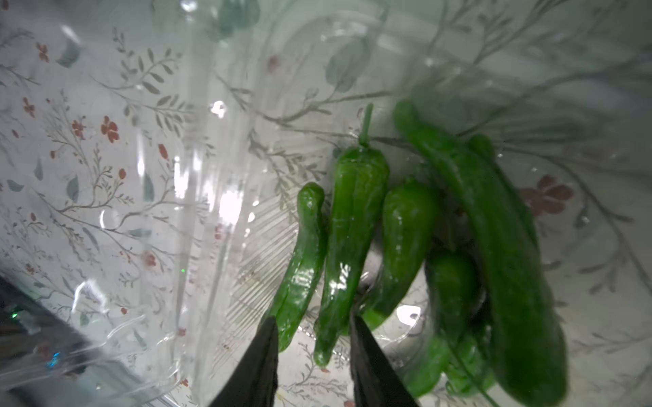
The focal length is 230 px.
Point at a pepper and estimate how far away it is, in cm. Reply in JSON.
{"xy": [365, 199], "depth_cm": 9.2}
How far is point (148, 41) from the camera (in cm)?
12.6
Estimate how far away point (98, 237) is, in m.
0.205
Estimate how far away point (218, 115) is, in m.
0.125
